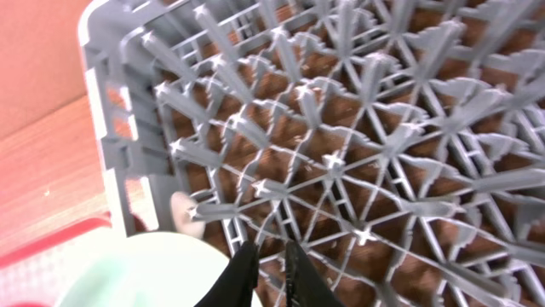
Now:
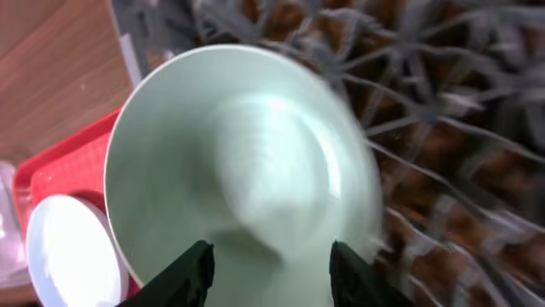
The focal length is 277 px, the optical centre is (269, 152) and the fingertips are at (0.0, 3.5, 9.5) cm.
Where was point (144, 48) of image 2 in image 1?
[124, 176]
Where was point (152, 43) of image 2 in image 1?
[131, 171]
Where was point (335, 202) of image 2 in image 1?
out of view
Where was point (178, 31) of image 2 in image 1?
[153, 155]
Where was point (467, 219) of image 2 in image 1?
out of view
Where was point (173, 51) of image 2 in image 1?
[147, 176]
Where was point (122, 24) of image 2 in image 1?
[107, 159]
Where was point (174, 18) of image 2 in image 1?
[151, 146]
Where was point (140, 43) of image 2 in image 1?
[122, 174]
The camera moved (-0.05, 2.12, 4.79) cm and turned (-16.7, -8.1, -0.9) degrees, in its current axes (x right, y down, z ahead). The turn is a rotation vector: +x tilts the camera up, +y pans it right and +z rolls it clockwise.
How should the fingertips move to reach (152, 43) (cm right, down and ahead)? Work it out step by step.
In image 1: (131, 171)
Lens distortion: small
Corrected for the turn = (131, 171) rotated by (16.7, 8.1, 0.9) degrees = (175, 88)
Parallax in y = 88 - 43 = 45 px
Pixels from centre = 88 - 152 = -64 px
Depth = (focal length * move down - pixels from centre * move ahead) / parallax = (277 * 2.12 - (-64) * 4.79) / 45 = (587.24 - (-306.56)) / 45 = 893.8 / 45 = 19.9 cm
Right of the camera = (x - centre x) * depth / focal length = (152 - 269) * 19.9 / 277 = -8.4 cm
Down from the camera = (y - centre y) * depth / focal length = (43 - 152) * 19.9 / 277 = -7.8 cm
From the fingertips = (right, down, depth) - fingertips = (-8.4, -7.8, 19.9) - (0.0, 3.5, 9.5) = (-8.4, -11.3, 10.4) cm
Between the fingers? no
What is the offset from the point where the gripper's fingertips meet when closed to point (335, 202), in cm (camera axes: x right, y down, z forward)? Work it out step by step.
In image 1: out of view, so can't triangulate
Depth ~ 13.6 cm
Right of the camera = (x - centre x) * depth / focal length = (335 - 269) * 13.6 / 277 = 3.2 cm
Down from the camera = (y - centre y) * depth / focal length = (202 - 152) * 13.6 / 277 = 2.5 cm
From the fingertips = (right, down, depth) - fingertips = (3.2, 2.5, 13.6) - (0.0, 3.5, 9.5) = (3.2, -1.0, 4.1) cm
Between the fingers? no
